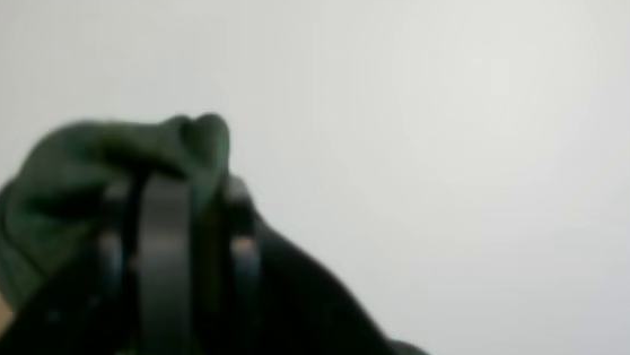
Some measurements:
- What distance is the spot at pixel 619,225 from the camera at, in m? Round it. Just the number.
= 0.21
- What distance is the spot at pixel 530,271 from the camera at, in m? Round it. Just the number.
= 0.21
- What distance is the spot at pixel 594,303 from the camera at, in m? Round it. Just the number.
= 0.20
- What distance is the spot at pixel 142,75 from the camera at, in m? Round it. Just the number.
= 0.24
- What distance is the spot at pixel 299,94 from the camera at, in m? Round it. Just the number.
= 0.23
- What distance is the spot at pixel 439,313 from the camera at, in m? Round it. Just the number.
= 0.20
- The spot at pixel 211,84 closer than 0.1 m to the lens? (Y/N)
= N
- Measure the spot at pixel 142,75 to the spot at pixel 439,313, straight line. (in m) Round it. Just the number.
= 0.14
